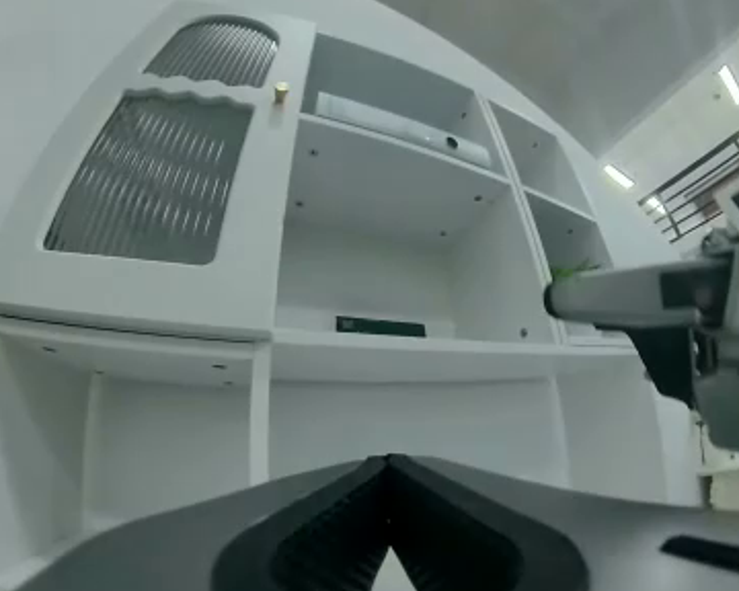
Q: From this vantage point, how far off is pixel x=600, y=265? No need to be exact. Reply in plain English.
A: The distance from the camera to pixel x=600, y=265 is 59 centimeters.
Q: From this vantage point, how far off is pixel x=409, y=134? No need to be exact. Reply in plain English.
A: The distance from the camera to pixel x=409, y=134 is 47 centimeters.
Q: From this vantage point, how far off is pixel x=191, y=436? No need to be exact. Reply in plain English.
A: The distance from the camera to pixel x=191, y=436 is 40 centimeters.
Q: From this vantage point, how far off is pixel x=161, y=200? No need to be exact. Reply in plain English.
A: The distance from the camera to pixel x=161, y=200 is 28 centimeters.
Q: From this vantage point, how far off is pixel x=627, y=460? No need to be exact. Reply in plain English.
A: The distance from the camera to pixel x=627, y=460 is 48 centimeters.
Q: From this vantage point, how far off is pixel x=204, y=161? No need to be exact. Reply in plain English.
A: The distance from the camera to pixel x=204, y=161 is 31 centimeters.
